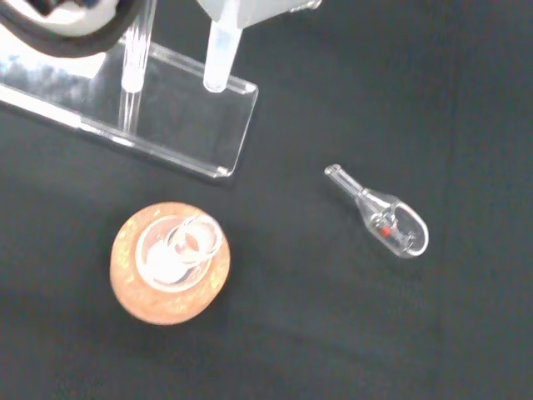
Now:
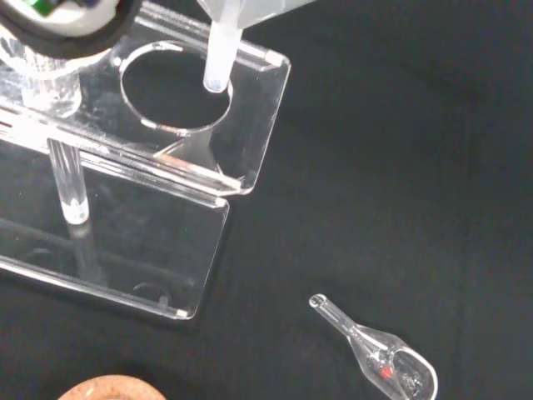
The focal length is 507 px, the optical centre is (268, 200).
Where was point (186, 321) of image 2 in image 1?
[224, 179]
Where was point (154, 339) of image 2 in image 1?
[199, 189]
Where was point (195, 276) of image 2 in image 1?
[231, 143]
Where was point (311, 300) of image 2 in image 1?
[327, 169]
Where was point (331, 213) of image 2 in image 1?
[341, 106]
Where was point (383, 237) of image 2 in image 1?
[384, 128]
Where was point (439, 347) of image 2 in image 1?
[429, 214]
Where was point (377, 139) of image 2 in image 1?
[379, 50]
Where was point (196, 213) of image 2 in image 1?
[229, 95]
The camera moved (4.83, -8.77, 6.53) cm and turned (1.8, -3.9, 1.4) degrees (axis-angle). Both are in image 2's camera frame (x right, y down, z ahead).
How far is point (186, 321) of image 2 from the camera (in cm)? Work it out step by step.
Same point in image 1: (224, 179)
Lens distortion: small
Corrected for the turn = (224, 179) rotated by (-1.8, 3.9, -1.4) degrees = (258, 196)
Disparity in y = 196 - 321 = -125 px
Pixels from centre = 196 - 200 = -4 px
Depth = (focal length * move down - pixels from centre * move ahead) / disparity = (507 * (-8.77) - (-4) * 6.53) / (-125) = (-4446.39 - (-26.12)) / (-125) = -4420.27 / (-125) = 35.4 cm
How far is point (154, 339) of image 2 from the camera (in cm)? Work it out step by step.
Same point in image 1: (199, 189)
Lens distortion: small
Corrected for the turn = (199, 189) rotated by (-1.8, 3.9, -1.4) degrees = (234, 206)
Disparity in y = 206 - 339 = -133 px
Pixels from centre = 206 - 200 = 6 px
Depth = (focal length * move down - pixels from centre * move ahead) / disparity = (507 * (-8.77) - 6 * 6.53) / (-133) = (-4446.39 - 39.18) / (-133) = -4485.57 / (-133) = 33.7 cm
